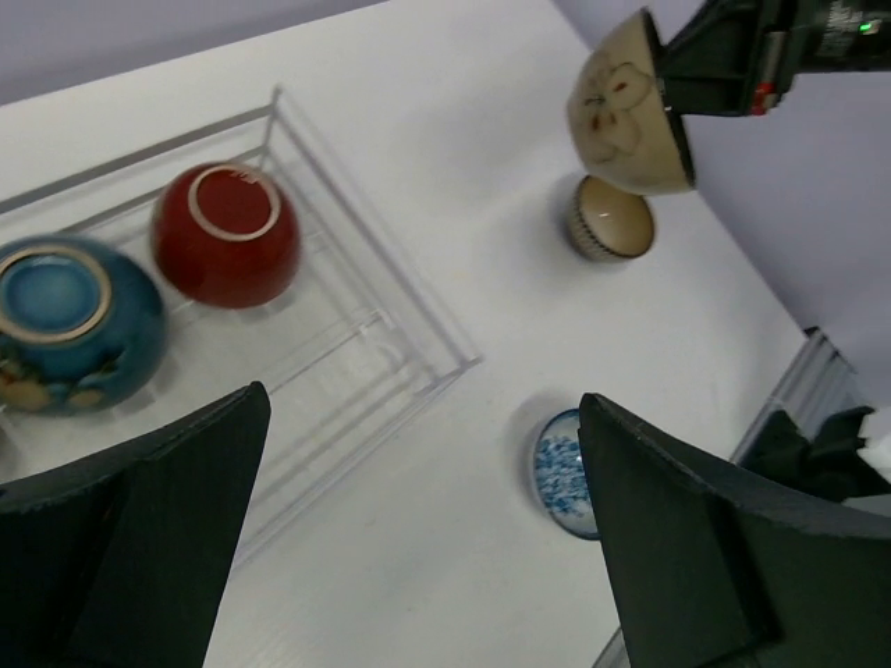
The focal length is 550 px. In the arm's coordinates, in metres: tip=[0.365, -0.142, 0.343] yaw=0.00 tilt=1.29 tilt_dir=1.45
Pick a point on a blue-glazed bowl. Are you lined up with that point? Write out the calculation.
Blue-glazed bowl: pixel (81, 312)
Where the gripper would land if lowered straight down: (275, 499)
Error right in the image ≈ -0.137 m
Error up in the image ≈ 0.090 m
Image right, in the arm's axes = (cos(yaw), sin(yaw)) = (cos(0.00), sin(0.00)) = (1.000, 0.000)
Image up, in the arm's axes = (-sin(yaw), cos(yaw)) = (0.000, 1.000)
Move = error right · image right + error up · image up = -0.137 · (1.000, 0.000) + 0.090 · (0.000, 1.000) = (-0.137, 0.090) m
Target = tip + move = (0.365, -0.142) + (-0.137, 0.090) = (0.228, -0.052) m
Length of the move = √((-0.137)² + 0.090²) = 0.164 m
Lined up (within 0.02 m)? 0.164 ≥ 0.02, so no
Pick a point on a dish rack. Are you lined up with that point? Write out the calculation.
Dish rack: pixel (357, 347)
Where the gripper would land if lowered straight down: (275, 499)
Error right in the image ≈ 0.057 m
Error up in the image ≈ 0.139 m
Image right, in the arm's axes = (cos(yaw), sin(yaw)) = (cos(0.00), sin(0.00)) = (1.000, 0.000)
Image up, in the arm's axes = (-sin(yaw), cos(yaw)) = (0.000, 1.000)
Move = error right · image right + error up · image up = 0.057 · (1.000, 0.000) + 0.139 · (0.000, 1.000) = (0.057, 0.139) m
Target = tip + move = (0.365, -0.142) + (0.057, 0.139) = (0.422, -0.003) m
Length of the move = √(0.057² + 0.139²) = 0.150 m
Lined up (within 0.02 m)? 0.150 ≥ 0.02, so no
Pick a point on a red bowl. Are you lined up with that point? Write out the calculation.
Red bowl: pixel (224, 223)
Where the gripper would land if lowered straight down: (275, 499)
Error right in the image ≈ -0.069 m
Error up in the image ≈ 0.172 m
Image right, in the arm's axes = (cos(yaw), sin(yaw)) = (cos(0.00), sin(0.00)) = (1.000, 0.000)
Image up, in the arm's axes = (-sin(yaw), cos(yaw)) = (0.000, 1.000)
Move = error right · image right + error up · image up = -0.069 · (1.000, 0.000) + 0.172 · (0.000, 1.000) = (-0.069, 0.172) m
Target = tip + move = (0.365, -0.142) + (-0.069, 0.172) = (0.296, 0.030) m
Length of the move = √((-0.069)² + 0.172²) = 0.185 m
Lined up (within 0.02 m)? 0.185 ≥ 0.02, so no
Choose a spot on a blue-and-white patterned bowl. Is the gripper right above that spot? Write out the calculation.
Blue-and-white patterned bowl: pixel (558, 472)
Where the gripper would land if lowered straight down: (275, 499)
Error right in the image ≈ 0.267 m
Error up in the image ≈ 0.039 m
Image right, in the arm's axes = (cos(yaw), sin(yaw)) = (cos(0.00), sin(0.00)) = (1.000, 0.000)
Image up, in the arm's axes = (-sin(yaw), cos(yaw)) = (0.000, 1.000)
Move = error right · image right + error up · image up = 0.267 · (1.000, 0.000) + 0.039 · (0.000, 1.000) = (0.267, 0.039) m
Target = tip + move = (0.365, -0.142) + (0.267, 0.039) = (0.632, -0.103) m
Length of the move = √(0.267² + 0.039²) = 0.270 m
Lined up (within 0.02 m)? 0.270 ≥ 0.02, so no
